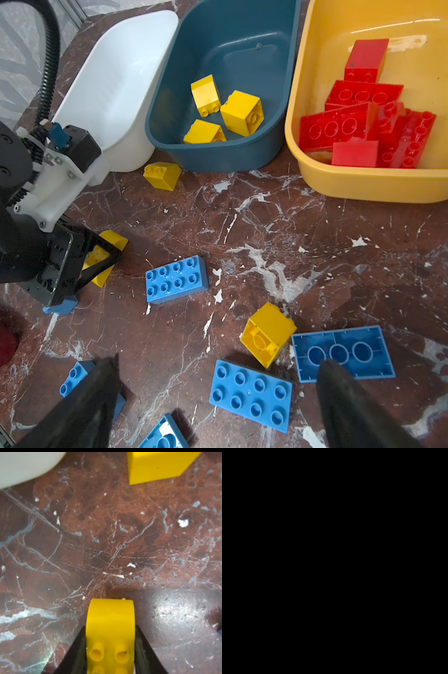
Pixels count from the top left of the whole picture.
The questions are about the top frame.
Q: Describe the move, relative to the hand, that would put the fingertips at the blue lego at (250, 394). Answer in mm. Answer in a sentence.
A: The hand-frame displacement from the fingertips to the blue lego at (250, 394) is 31mm to the right, 116mm down and 61mm forward.
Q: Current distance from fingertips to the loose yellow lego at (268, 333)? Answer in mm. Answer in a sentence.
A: The separation between the fingertips and the loose yellow lego at (268, 333) measures 124mm.
